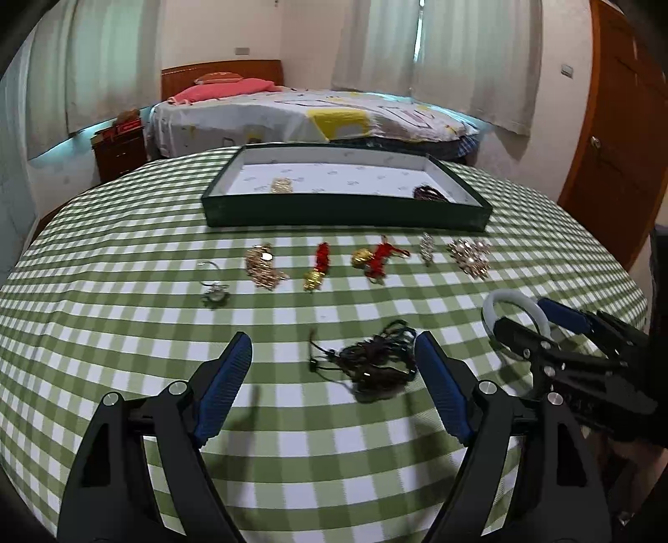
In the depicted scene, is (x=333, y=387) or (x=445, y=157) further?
(x=445, y=157)

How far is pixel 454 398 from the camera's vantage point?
0.071 metres

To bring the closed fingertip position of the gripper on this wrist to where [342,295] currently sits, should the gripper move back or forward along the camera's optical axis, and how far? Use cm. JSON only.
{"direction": "forward", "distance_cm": 6.1}

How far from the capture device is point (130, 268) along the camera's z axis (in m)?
0.191

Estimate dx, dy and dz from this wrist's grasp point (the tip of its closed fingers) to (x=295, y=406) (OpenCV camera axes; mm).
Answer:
(-21, 40, -6)

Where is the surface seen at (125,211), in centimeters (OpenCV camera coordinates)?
(-30.4, -8.5, 27.6)

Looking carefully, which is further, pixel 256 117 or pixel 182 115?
pixel 182 115

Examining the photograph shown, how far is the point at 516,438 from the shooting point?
0.344ft

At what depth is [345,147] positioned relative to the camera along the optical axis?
40.6 cm

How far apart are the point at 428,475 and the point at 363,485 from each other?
0.035 meters

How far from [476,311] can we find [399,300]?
0.068 metres

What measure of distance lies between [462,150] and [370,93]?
3.110 ft

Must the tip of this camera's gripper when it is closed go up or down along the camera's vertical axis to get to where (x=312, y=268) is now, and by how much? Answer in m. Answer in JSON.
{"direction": "up", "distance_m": 0.035}

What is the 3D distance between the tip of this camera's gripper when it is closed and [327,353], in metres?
0.026

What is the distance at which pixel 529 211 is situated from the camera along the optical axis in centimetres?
38.7

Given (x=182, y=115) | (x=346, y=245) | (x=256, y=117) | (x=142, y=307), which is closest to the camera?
(x=142, y=307)

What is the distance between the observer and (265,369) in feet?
0.459

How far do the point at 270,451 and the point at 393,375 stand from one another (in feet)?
0.260

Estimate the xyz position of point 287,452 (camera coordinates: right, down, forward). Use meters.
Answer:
(-0.024, 0.092, 0.104)

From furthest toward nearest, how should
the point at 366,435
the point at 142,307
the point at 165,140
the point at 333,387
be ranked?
1. the point at 165,140
2. the point at 142,307
3. the point at 333,387
4. the point at 366,435

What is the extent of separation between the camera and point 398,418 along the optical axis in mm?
122

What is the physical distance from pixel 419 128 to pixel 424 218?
89.8 cm

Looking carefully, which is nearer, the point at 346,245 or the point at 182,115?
the point at 346,245

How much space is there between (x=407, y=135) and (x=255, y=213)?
838mm

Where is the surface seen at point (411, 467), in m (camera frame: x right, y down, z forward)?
(0.040, 0.102, 0.100)

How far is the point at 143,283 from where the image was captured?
0.590 ft

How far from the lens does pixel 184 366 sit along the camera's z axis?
133 millimetres
